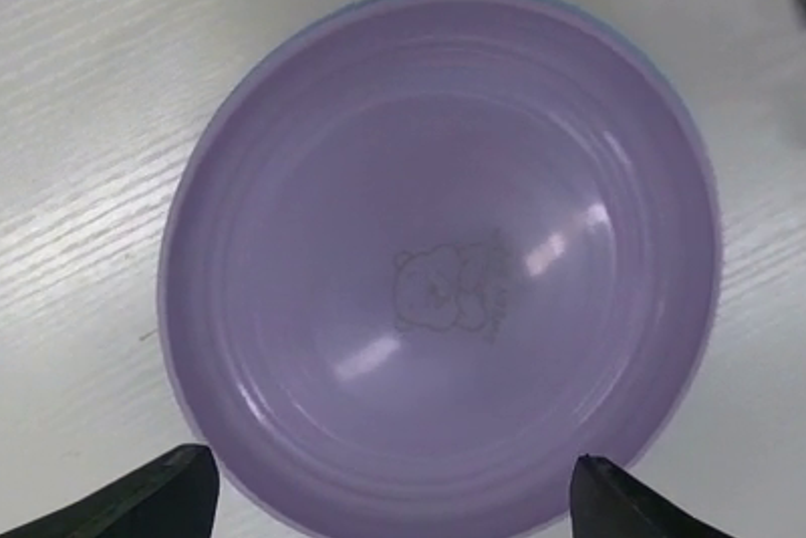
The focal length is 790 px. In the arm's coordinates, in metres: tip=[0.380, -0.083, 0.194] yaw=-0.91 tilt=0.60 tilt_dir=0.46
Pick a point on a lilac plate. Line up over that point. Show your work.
Lilac plate: pixel (440, 266)
Going straight down, the gripper lands at: (351, 315)
Offset right in the image ≈ 0.031 m
Offset up in the image ≈ 0.016 m
Image right, in the arm's axes = (cos(yaw), sin(yaw)) = (cos(-0.91), sin(-0.91)) = (0.614, -0.790)
Image up, in the arm's axes = (-sin(yaw), cos(yaw)) = (0.790, 0.614)
Move = offset right × image right + offset up × image up = 0.031 × (0.614, -0.790) + 0.016 × (0.790, 0.614) = (0.032, -0.015) m
New position = tip + move = (0.380, -0.083) + (0.032, -0.015) = (0.412, -0.098) m
Distance to move = √(0.032² + (-0.015)²) = 0.035 m
Lined up before the move (within 0.02 m)? 0.035 ≥ 0.02, so no
